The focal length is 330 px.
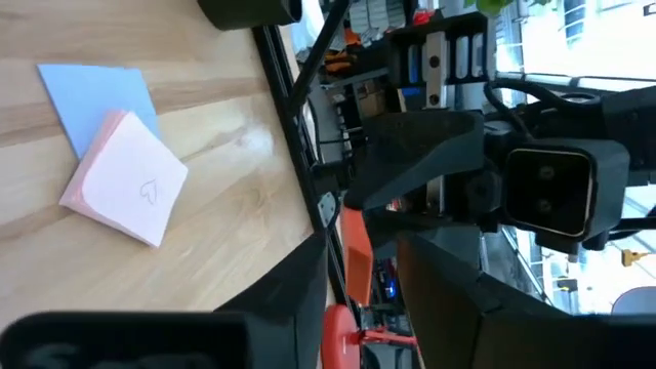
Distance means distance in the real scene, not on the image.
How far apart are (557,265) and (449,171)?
5.079m

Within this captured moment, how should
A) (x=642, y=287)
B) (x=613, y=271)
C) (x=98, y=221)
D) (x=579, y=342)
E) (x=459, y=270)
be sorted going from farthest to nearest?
(x=613, y=271), (x=642, y=287), (x=98, y=221), (x=459, y=270), (x=579, y=342)

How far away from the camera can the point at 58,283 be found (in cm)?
19.0

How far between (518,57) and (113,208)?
4.993 metres

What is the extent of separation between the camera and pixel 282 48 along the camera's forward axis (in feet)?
1.825

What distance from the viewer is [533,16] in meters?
4.105

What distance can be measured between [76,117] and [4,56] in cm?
4.4

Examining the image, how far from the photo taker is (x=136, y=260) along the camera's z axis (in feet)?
0.795

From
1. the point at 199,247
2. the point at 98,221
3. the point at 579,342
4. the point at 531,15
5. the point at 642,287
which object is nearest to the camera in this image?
the point at 579,342

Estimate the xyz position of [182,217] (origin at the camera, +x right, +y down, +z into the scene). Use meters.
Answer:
(-0.131, 0.028, 0.296)

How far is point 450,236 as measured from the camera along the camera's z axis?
0.566ft

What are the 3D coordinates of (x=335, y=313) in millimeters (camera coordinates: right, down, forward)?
(11, 223, 583)

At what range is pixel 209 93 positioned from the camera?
0.370 metres

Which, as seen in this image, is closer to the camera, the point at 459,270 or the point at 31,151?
the point at 459,270

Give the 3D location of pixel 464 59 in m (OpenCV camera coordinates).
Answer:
(0.072, -0.068, 0.177)

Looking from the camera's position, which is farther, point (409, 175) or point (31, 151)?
point (31, 151)

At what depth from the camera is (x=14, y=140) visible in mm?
182

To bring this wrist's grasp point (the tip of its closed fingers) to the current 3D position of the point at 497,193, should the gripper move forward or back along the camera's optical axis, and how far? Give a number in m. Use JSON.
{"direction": "forward", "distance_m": 0.078}

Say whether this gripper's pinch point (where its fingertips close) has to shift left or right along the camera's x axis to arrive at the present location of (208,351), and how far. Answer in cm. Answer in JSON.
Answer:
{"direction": "left", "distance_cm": 2.4}

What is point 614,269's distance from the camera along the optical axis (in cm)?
372.8

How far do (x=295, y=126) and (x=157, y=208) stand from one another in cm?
33.3

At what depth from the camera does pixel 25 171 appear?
0.604 ft

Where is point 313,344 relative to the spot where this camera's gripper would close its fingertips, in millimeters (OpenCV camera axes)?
(-14, 17, -34)

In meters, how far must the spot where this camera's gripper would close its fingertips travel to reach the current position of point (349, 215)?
0.024

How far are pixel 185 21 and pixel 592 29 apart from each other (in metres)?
4.990

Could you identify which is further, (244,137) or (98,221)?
(244,137)

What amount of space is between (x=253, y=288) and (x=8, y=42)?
0.232 meters
